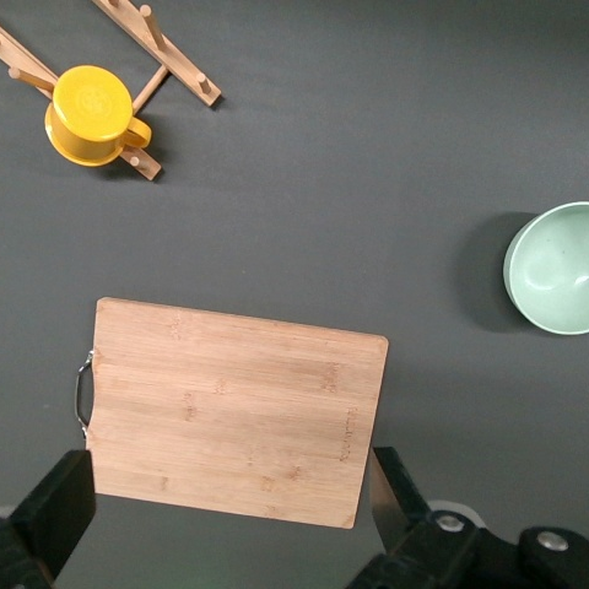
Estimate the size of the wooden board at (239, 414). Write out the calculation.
Physical span ≈ 32.3 cm
Endpoints: (94, 394), (369, 433)
Span in pixels = √((369 − 94)² + (433 − 394)²) = 278 px
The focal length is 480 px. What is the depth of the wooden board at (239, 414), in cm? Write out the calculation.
Distance from the camera = focal length × physical span / span in pixels = 480 × 32.3 / 278 = 55.8 cm
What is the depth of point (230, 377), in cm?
54.6
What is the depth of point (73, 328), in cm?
55.3
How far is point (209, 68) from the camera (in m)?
0.507
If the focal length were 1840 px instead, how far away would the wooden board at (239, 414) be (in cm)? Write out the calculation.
Distance from the camera = focal length × physical span / span in pixels = 1840 × 32.3 / 278 = 213.8 cm
